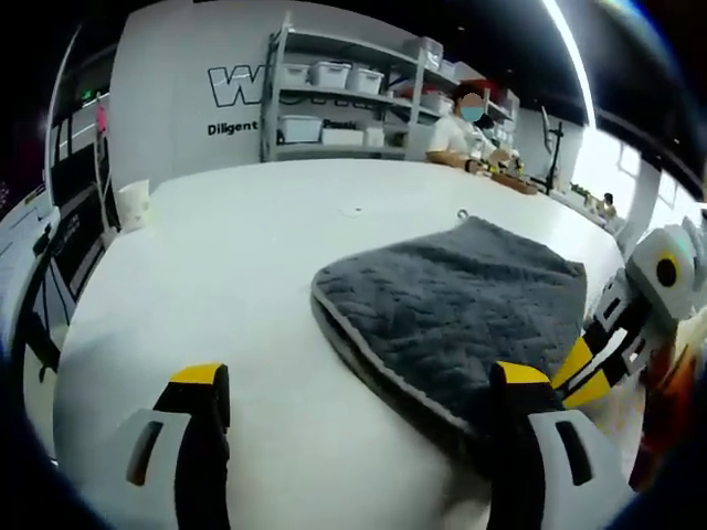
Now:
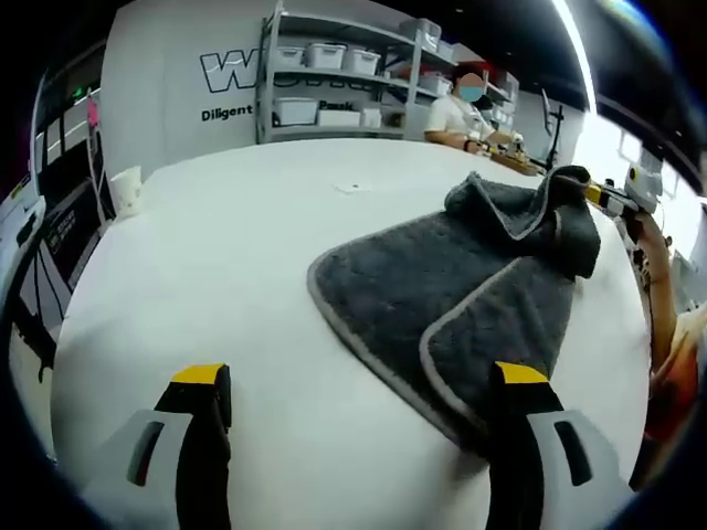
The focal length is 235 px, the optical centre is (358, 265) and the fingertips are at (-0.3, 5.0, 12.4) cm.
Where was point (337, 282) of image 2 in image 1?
[339, 293]
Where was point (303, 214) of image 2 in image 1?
[307, 233]
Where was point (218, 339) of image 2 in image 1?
[220, 349]
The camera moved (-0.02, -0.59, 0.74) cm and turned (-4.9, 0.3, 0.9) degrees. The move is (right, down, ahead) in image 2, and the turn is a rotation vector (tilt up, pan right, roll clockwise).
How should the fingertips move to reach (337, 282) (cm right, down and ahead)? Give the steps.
Same point in image 1: (339, 293)
Lens distortion: small
With the camera's turn undone = (339, 293) rotated by (4.9, -0.3, -0.9) degrees = (338, 273)
Parallax in y = 273 - 282 = -9 px, too small to triangulate
Depth ≈ 18.6 cm
Right of the camera = (x - centre x) × depth / focal length = (337 - 358) × 18.6 / 235 = -1.7 cm
Down from the camera = (y - centre y) × depth / focal length = (282 - 265) × 18.6 / 235 = 1.3 cm
From the fingertips = (right, down, depth) - fingertips = (-1.7, 1.3, 18.6) - (-0.3, 5.0, 12.4) = (-1.4, -3.7, 6.2) cm
Between the fingers? no
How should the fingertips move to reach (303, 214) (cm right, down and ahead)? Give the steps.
Same point in image 1: (307, 233)
Lens distortion: small
With the camera's turn undone = (307, 233) rotated by (4.9, -0.3, -0.9) degrees = (304, 213)
Parallax in x = 304 - 303 = 1 px, too small to triangulate
Depth ≈ 29.1 cm
Right of the camera ≈ -7.0 cm
Down from the camera ≈ -6.5 cm
From the fingertips = (right, down, depth) - fingertips = (-7.0, -6.5, 29.1) - (-0.3, 5.0, 12.4) = (-6.7, -11.5, 16.7) cm
Between the fingers? no
